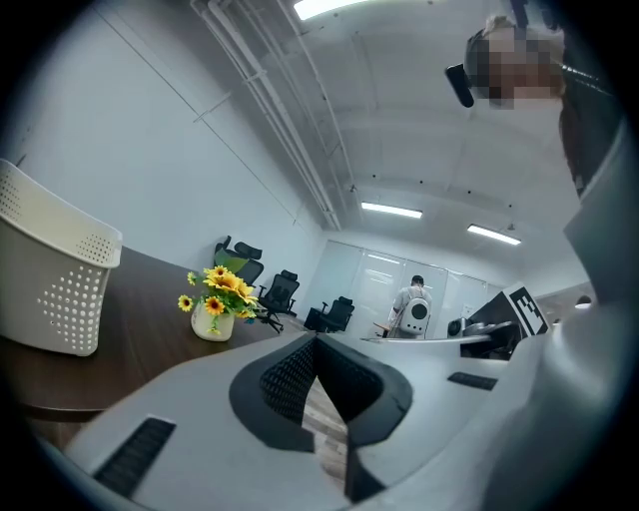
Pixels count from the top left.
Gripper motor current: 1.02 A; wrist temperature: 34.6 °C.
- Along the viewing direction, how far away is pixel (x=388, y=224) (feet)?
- 12.3 feet from the camera.
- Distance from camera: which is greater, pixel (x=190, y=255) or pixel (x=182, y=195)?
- Pixel (x=190, y=255) lies farther out.
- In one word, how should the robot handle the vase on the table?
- Gently
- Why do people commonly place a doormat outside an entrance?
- A doormat allows people to wipe dirt and moisture from their shoes before entering.
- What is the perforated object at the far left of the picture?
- It is a light-coloured plastic basket.
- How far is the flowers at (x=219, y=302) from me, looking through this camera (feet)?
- It's about 0.8 feet away.
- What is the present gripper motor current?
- The gripper motor current is 1.02 A.
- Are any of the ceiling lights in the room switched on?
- Yes, they are on.
